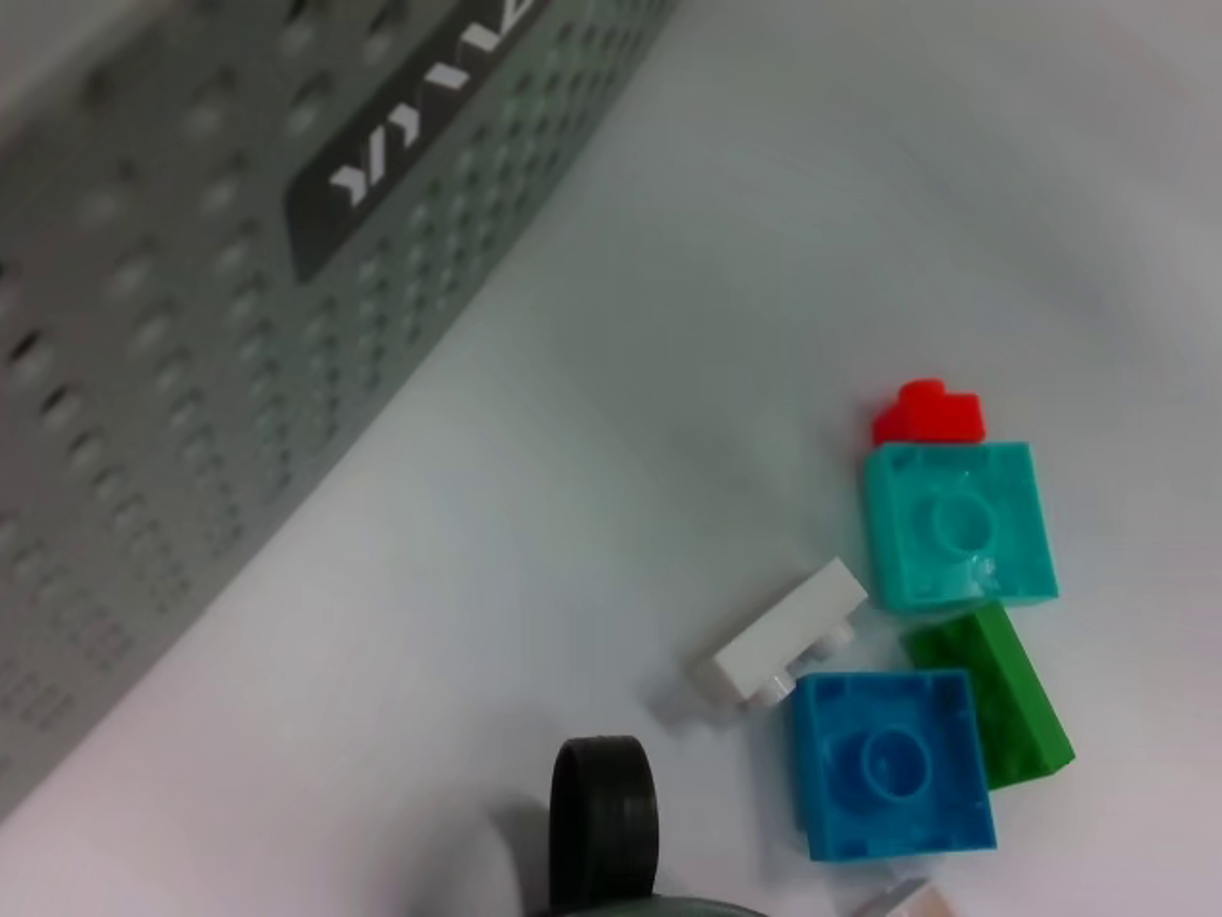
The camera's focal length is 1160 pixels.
(1) Teleop here, how wide is the blue block so I can set the jaws?
A: 21mm
B: 55mm
C: 34mm
Solution: C
(2) Between the cup handle and the blue block, which is further from where the shot was taken?
A: the cup handle
B: the blue block
Solution: B
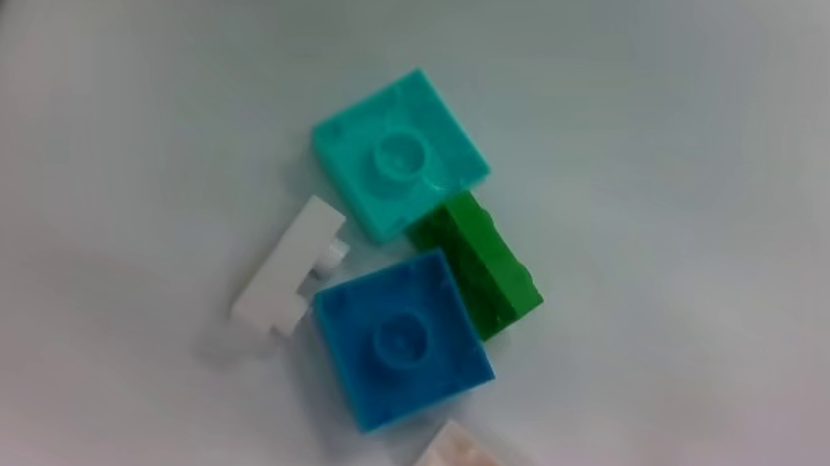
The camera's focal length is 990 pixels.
(3) Teleop here, how wide is one of the blocks so I can set the jaws?
A: 9mm
B: 5mm
C: 34mm
D: 18mm
Solution: C
